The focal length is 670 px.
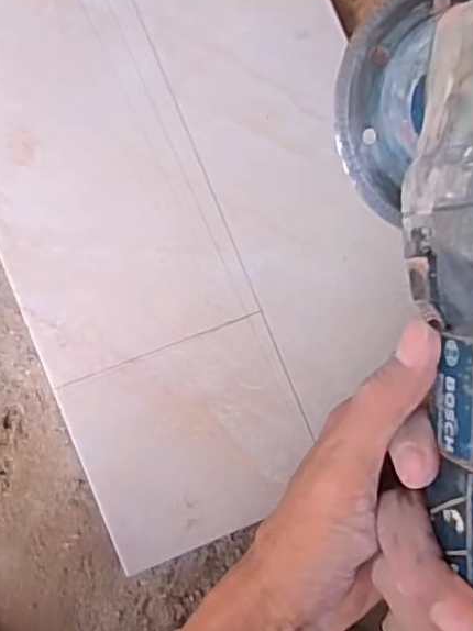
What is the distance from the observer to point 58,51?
1.831 feet

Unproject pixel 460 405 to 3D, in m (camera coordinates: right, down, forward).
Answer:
(0.076, 0.032, 0.232)

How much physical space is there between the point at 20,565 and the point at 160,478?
16.6 centimetres

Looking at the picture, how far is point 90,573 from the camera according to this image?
0.55m

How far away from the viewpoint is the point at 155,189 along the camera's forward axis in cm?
54.0

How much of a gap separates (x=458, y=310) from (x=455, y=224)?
0.095ft

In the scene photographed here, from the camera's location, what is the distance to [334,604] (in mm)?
278

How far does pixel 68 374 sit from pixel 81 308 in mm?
52

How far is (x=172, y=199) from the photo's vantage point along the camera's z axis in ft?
1.77

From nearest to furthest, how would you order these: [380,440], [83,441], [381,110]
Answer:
[380,440] < [381,110] < [83,441]

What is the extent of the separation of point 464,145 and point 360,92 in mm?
79

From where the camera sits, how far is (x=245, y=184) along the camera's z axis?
550 mm

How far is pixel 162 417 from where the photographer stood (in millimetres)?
498

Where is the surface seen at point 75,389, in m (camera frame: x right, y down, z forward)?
(-0.120, 0.056, 0.489)

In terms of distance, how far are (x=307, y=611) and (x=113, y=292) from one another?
311 mm

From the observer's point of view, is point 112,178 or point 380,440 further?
point 112,178

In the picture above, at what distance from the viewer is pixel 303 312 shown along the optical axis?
531 millimetres

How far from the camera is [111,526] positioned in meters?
0.47

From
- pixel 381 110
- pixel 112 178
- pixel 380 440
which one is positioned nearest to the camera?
pixel 380 440

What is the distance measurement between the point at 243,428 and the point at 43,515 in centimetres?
20.0

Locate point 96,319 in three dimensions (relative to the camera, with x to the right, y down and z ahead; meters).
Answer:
(-0.107, 0.005, 0.509)

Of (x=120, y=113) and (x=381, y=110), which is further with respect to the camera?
(x=120, y=113)

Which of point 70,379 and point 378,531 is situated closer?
point 378,531
